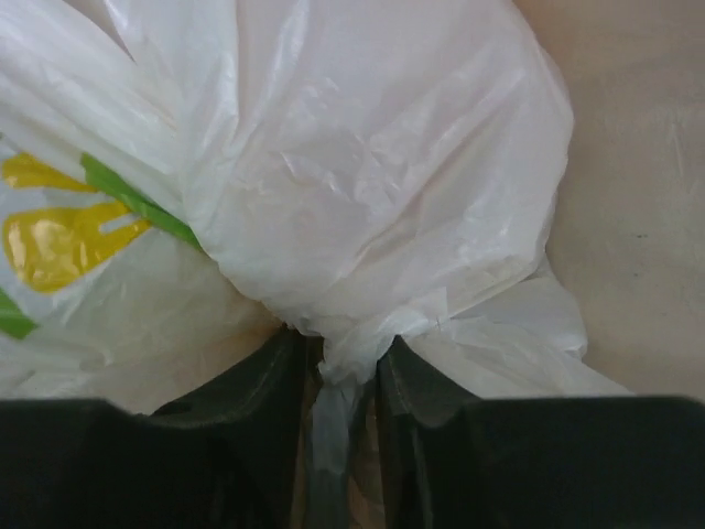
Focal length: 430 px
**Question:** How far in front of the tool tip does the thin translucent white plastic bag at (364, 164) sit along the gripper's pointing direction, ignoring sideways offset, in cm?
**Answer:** 1.8cm

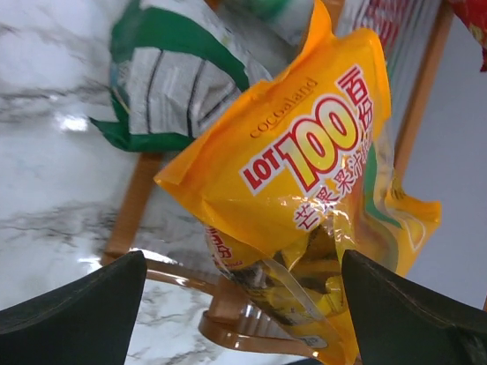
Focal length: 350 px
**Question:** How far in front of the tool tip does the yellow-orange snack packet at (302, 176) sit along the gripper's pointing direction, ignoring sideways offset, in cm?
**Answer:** 2.4cm

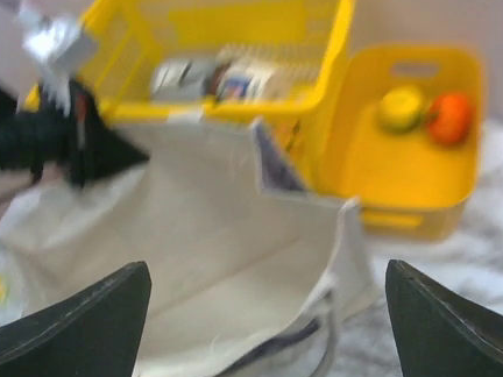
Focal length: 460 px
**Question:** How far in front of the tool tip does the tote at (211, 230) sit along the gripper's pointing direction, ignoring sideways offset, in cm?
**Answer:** 26.0cm

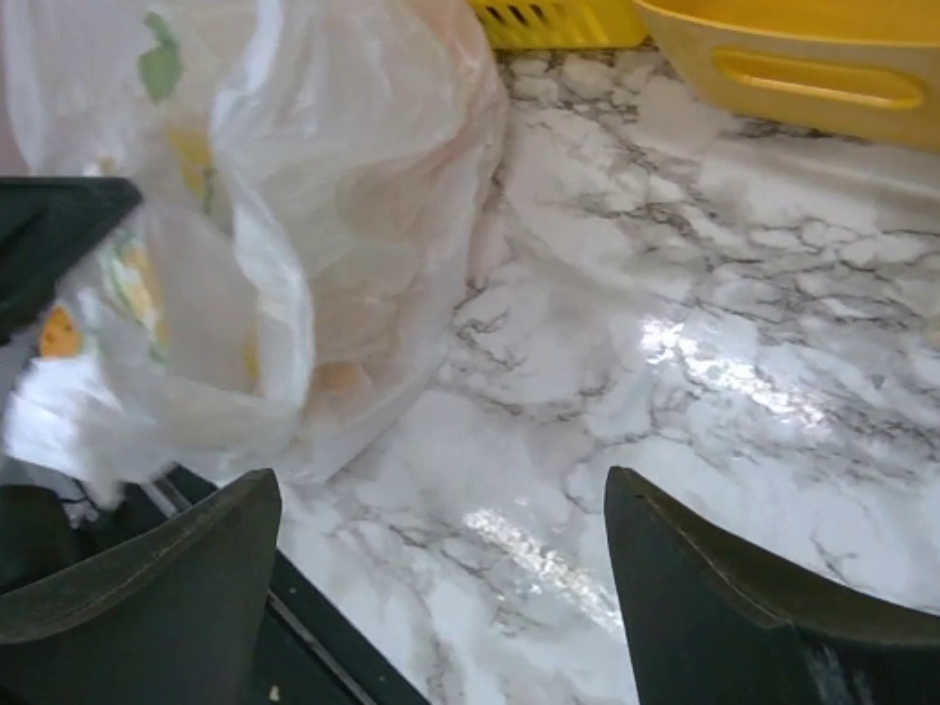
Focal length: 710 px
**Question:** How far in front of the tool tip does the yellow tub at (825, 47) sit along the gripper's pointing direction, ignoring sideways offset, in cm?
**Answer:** 17.4cm

